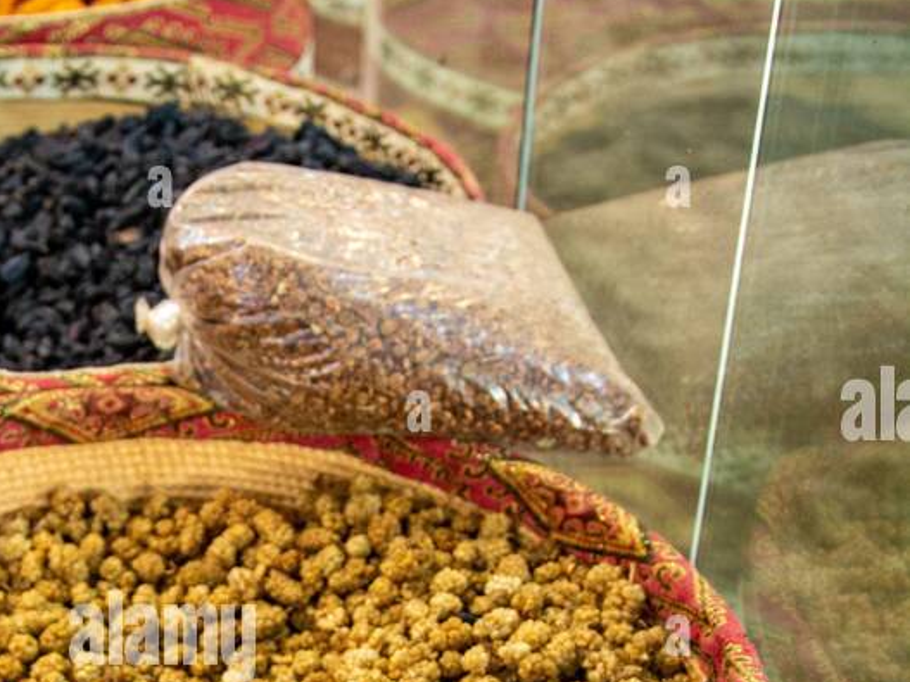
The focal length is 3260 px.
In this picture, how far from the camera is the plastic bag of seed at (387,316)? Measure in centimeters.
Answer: The depth is 107.5 cm.
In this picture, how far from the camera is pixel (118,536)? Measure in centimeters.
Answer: The depth is 109.6 cm.
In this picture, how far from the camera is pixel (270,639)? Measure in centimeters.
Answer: The depth is 105.2 cm.
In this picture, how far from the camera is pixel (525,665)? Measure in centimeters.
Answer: The depth is 98.8 cm.
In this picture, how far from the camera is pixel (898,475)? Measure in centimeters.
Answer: The depth is 107.1 cm.
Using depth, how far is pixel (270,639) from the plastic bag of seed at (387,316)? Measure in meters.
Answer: Roughly 0.116 m in a straight line.
